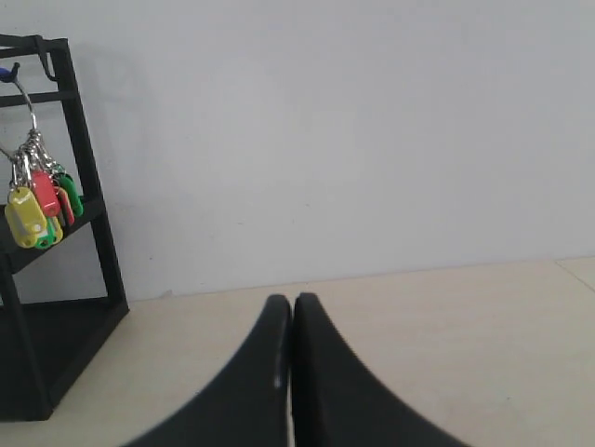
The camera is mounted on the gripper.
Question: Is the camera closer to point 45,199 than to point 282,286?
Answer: yes

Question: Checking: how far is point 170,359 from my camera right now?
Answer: Along the camera's viewing axis, point 170,359 is 55.7 cm out.

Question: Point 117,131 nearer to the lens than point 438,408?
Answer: no

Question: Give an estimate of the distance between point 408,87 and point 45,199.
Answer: As the crow flies, point 408,87 to point 45,199 is 46.3 cm.

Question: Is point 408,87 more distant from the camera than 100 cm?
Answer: no

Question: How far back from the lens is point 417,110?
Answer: From where the picture was taken, point 417,110 is about 63.6 cm away.

